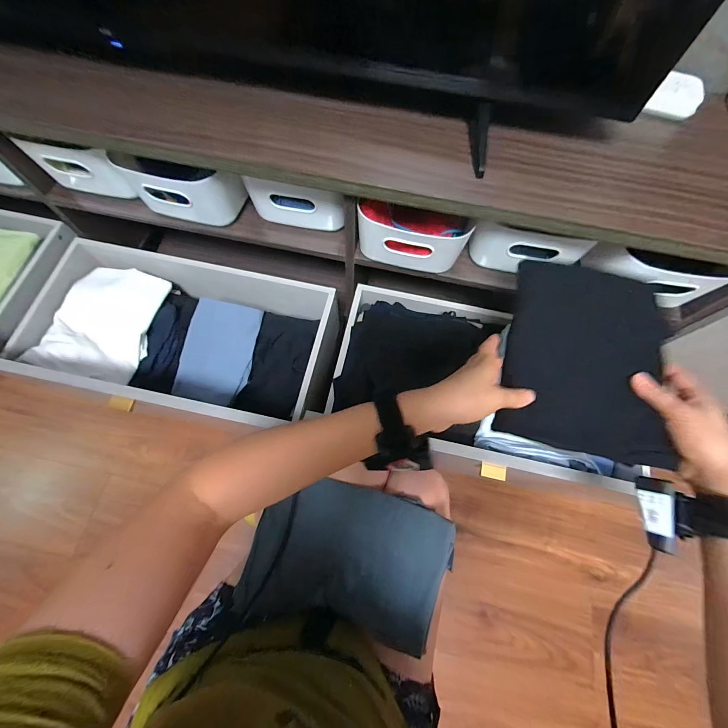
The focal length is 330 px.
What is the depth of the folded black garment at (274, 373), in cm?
72.1
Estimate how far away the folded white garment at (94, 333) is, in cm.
71.8
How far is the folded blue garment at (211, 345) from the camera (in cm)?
71.1
